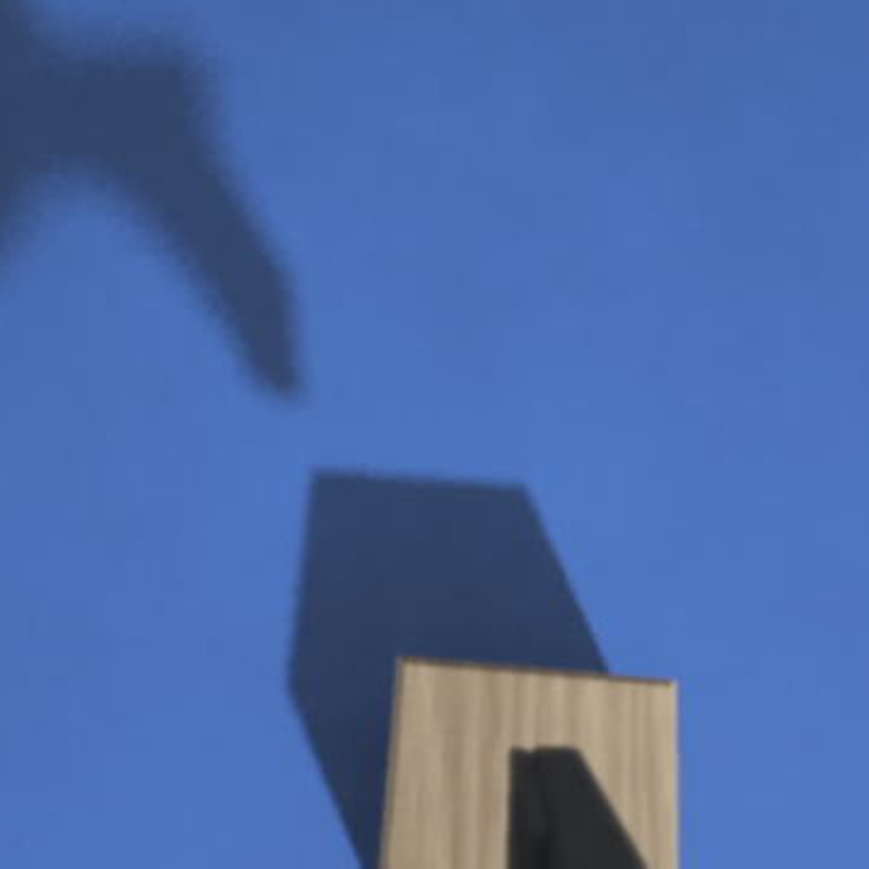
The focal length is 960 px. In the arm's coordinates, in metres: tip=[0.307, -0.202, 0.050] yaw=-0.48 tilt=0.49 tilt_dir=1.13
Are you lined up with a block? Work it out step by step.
Block: at (520, 708)
Spot straight below the gripper: (288, 808)
Gap right in the picture ≈ 0.041 m
Gap up in the picture ≈ 0.016 m
Picture right, in the arm's axes = (cos(yaw), sin(yaw)) = (cos(-0.48), sin(-0.48)) = (0.887, -0.462)
Picture up, in the arm's axes = (-sin(yaw), cos(yaw)) = (0.462, 0.887)
Move = gap right × picture right + gap up × picture up = 0.041 × (0.887, -0.462) + 0.016 × (0.462, 0.887) = (0.044, -0.005) m
Goal = tip + move = (0.307, -0.202) + (0.044, -0.005) = (0.351, -0.207) m
Distance to move = √(0.044² + (-0.005)²) = 0.044 m
Lined up (within 0.02 m)? 0.044 ≥ 0.02, so no
